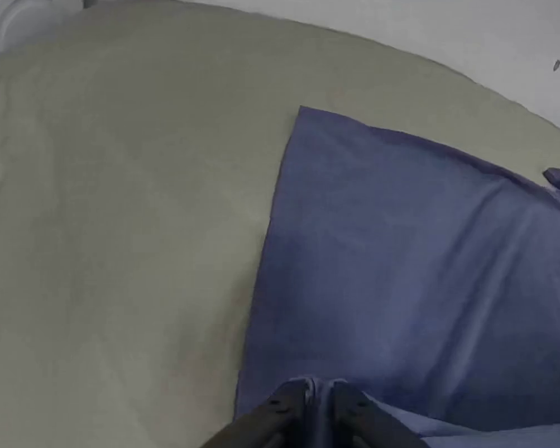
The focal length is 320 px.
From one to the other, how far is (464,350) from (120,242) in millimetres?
297

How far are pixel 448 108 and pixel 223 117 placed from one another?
436 mm

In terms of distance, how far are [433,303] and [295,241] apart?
129mm

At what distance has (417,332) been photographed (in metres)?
0.22

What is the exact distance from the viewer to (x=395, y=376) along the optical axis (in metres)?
0.20

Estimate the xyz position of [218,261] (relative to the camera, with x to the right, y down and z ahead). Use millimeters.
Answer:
(-48, 28, 242)

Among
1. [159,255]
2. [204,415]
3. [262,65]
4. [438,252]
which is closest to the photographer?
[204,415]

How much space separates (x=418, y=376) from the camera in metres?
0.20

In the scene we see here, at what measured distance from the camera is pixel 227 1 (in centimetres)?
85.6

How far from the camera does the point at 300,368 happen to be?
7.69 inches

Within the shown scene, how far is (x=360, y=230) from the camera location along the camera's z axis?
0.916 ft

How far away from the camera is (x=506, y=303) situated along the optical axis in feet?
0.82

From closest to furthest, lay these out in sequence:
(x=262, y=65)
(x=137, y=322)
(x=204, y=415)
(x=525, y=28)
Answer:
(x=204, y=415) → (x=137, y=322) → (x=262, y=65) → (x=525, y=28)

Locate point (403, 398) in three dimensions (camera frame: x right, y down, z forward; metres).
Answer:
(0.085, 0.122, 0.188)

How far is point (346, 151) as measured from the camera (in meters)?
0.34

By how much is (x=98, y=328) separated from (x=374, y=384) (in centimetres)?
19.8

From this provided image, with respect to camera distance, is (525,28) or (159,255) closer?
(159,255)

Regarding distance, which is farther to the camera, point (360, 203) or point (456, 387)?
point (360, 203)

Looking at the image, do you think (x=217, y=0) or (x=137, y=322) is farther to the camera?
(x=217, y=0)

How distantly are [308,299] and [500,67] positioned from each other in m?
1.00

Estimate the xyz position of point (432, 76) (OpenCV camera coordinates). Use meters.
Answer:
(0.361, -0.375, 0.671)

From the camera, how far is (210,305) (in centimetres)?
21.8

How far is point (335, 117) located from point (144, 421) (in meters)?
0.37
